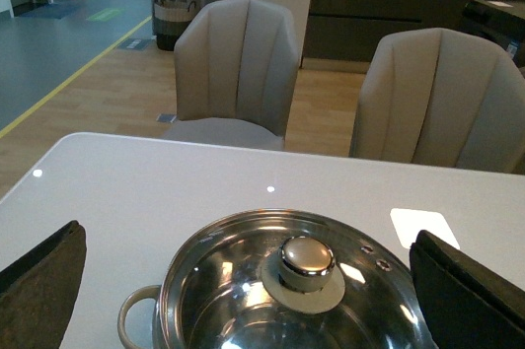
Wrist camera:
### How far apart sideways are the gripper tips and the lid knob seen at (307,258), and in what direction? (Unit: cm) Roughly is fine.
7 cm to the right

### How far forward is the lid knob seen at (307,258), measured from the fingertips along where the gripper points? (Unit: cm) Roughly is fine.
16 cm

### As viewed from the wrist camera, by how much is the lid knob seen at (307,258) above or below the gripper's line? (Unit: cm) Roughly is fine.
16 cm down

